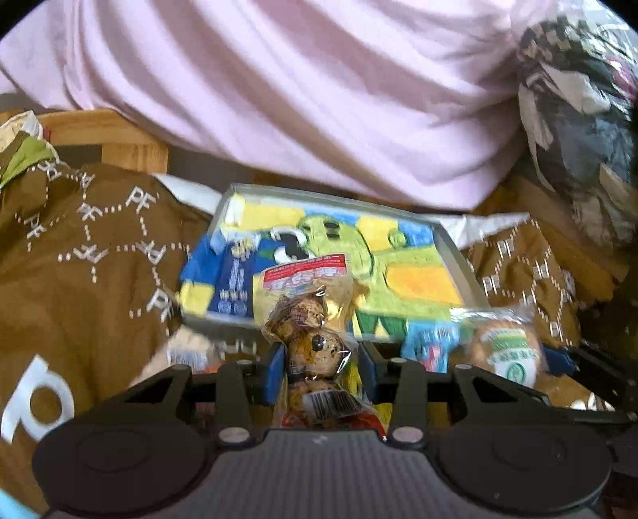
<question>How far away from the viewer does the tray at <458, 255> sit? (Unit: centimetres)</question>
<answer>Maybe 41.8 centimetres.</answer>
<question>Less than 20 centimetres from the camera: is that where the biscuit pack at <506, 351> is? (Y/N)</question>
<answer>Y</answer>
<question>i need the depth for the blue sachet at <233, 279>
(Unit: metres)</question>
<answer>0.298 metres.</answer>
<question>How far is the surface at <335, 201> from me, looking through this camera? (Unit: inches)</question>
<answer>Maybe 18.1 inches.</answer>
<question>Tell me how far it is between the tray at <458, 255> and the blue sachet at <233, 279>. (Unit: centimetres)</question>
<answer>Estimated: 32.7 centimetres.</answer>
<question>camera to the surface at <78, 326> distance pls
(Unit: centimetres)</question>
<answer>It's 17.7 centimetres away.</answer>
